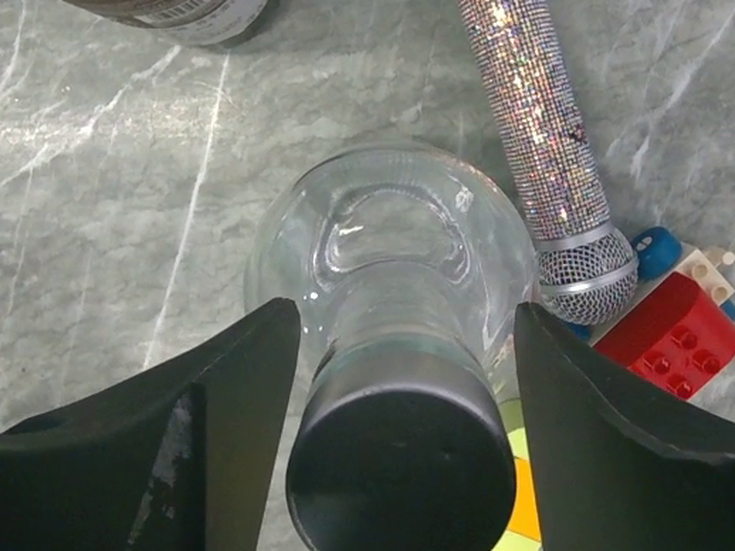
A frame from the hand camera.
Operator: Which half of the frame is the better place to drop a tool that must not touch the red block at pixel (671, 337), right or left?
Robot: left
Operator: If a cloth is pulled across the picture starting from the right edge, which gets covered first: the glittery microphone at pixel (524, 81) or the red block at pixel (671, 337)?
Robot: the red block
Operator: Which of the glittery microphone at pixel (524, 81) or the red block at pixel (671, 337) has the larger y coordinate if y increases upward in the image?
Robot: the glittery microphone
